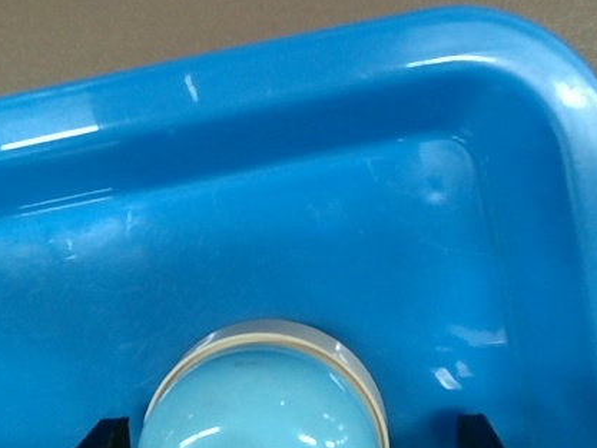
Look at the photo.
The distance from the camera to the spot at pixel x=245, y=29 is 15 cm.
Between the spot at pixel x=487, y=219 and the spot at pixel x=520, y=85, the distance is 4 cm.
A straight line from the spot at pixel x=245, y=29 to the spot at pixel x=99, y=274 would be 8 cm long.
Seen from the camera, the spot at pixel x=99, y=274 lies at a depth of 15 cm.
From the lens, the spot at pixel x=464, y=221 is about 14 cm away.
